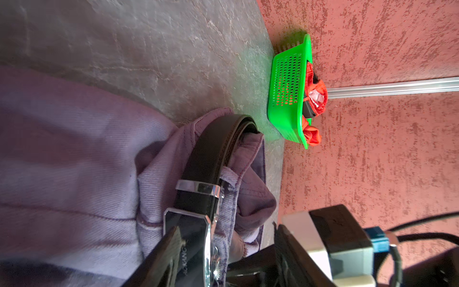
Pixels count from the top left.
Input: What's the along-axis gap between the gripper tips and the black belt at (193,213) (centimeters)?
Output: 2.6 cm ahead.
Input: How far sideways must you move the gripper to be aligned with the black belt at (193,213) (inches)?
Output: 1.1 in left, more or less.
